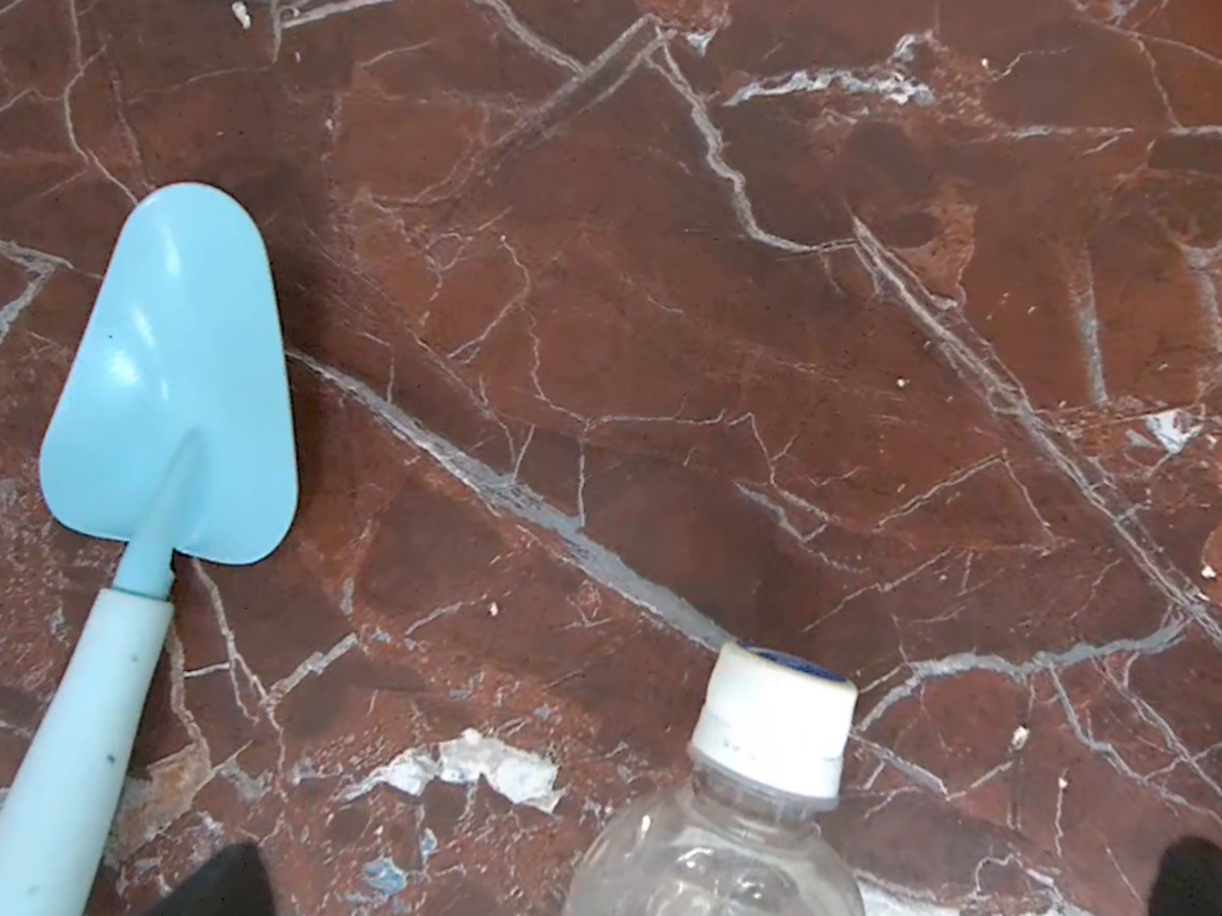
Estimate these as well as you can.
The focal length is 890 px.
[request] What sign is the light blue trowel's horizontal offset from centre if rightward counts as positive, negative or positive?
[reply] Negative.
[request] Would pushing the white cap at pixel column 775, row 716 away from the light blue trowel send it rightward in this image?
[reply] Yes.
